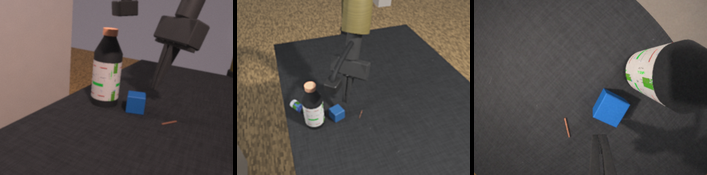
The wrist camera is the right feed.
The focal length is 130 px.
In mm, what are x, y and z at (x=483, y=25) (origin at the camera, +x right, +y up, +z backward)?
(-217, 123, -166)

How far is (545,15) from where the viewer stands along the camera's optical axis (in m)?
0.168

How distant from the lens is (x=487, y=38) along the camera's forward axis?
172 mm

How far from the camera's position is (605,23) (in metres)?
0.171

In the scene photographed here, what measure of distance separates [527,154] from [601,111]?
0.189 m

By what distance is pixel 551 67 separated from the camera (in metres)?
0.182

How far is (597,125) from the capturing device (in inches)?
7.79

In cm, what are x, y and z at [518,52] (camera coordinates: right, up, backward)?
(-11.8, 5.6, -17.8)

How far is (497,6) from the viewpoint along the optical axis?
0.161 meters

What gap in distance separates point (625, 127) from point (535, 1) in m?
0.263

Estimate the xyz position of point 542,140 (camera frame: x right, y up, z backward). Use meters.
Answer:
(-0.087, -0.098, -0.204)

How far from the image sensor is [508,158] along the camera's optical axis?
0.216 m

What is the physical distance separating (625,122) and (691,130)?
17.2 centimetres

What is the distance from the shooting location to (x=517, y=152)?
0.695ft

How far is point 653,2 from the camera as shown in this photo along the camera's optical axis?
19.86 inches
